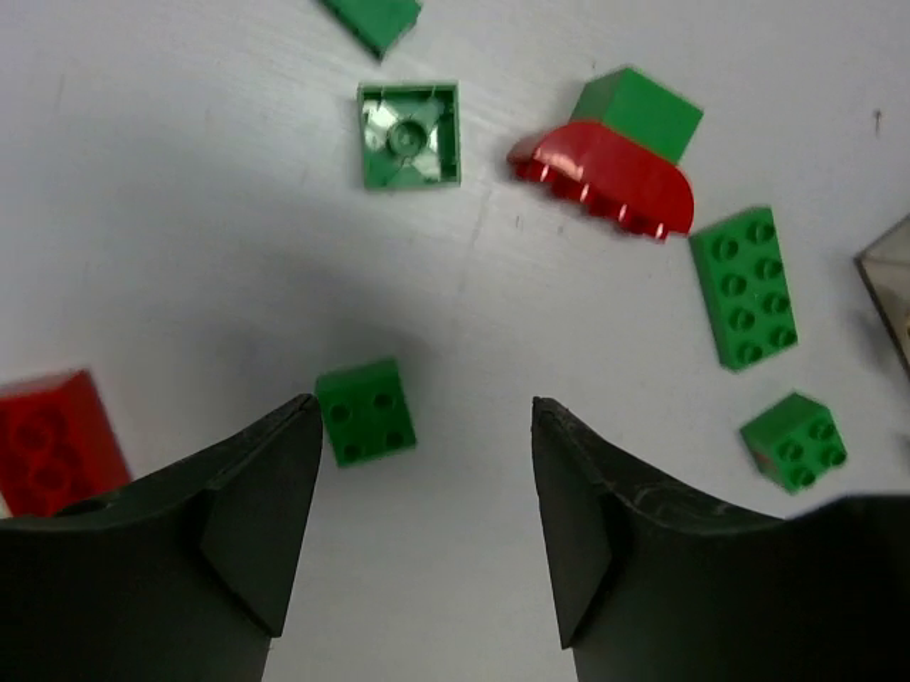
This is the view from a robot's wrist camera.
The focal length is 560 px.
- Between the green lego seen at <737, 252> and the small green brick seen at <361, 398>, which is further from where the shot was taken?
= green lego
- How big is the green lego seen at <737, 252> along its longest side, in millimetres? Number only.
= 63
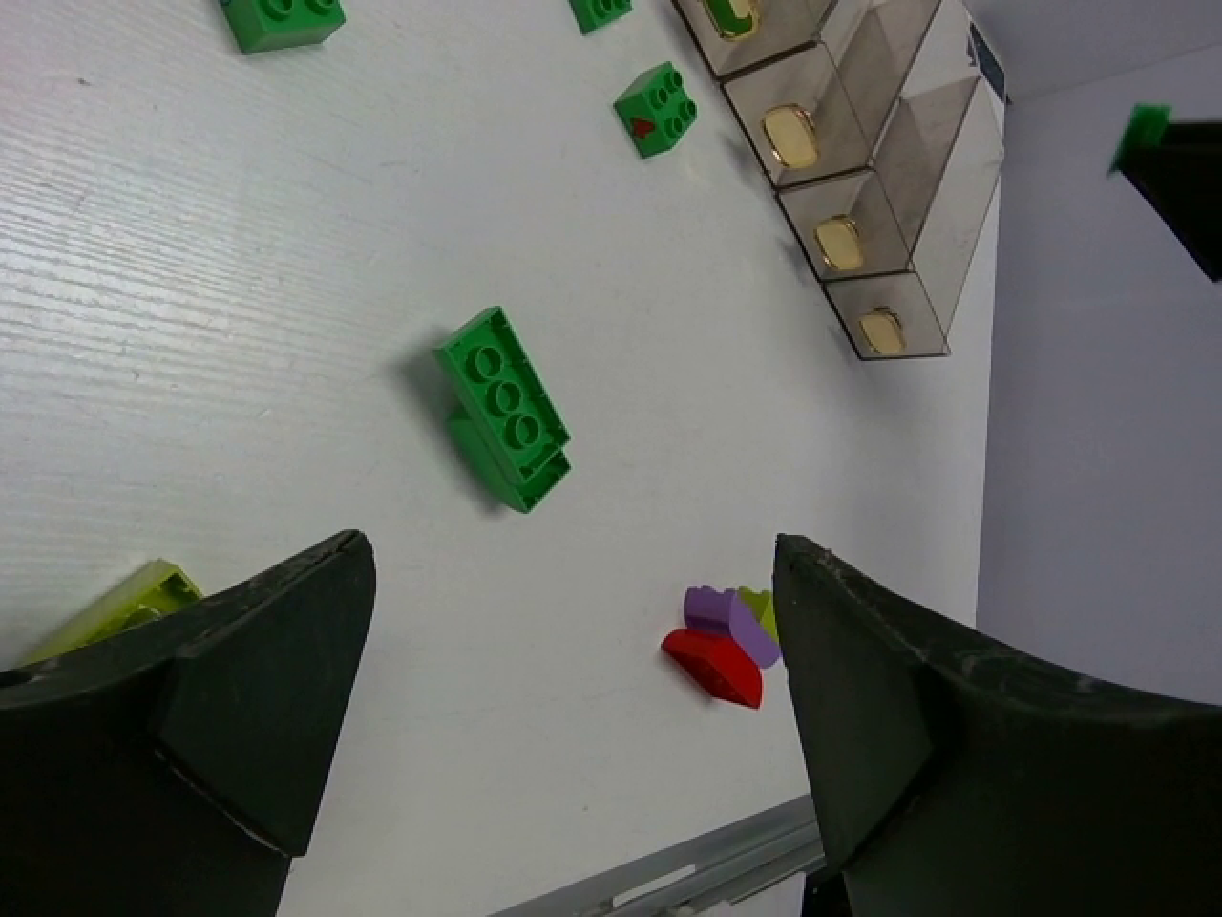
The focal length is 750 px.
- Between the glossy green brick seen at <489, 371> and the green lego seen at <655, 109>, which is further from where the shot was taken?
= green lego
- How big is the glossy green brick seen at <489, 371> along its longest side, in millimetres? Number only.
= 66
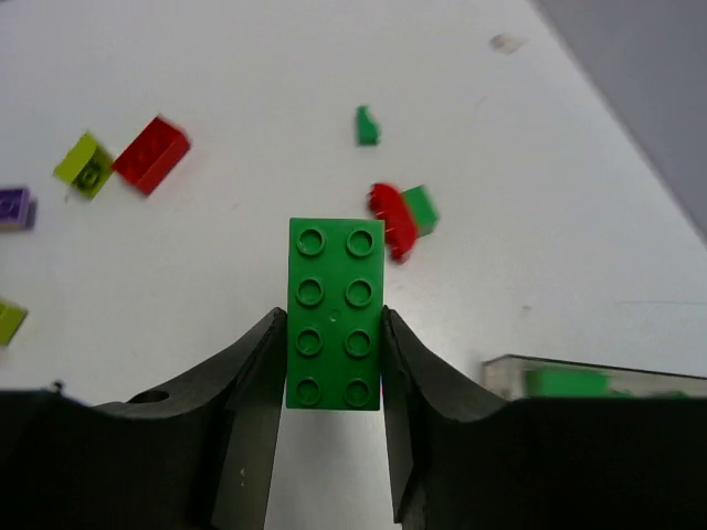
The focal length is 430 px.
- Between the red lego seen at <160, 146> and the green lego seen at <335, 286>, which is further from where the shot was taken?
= red lego
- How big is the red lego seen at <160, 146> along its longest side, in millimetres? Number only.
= 57
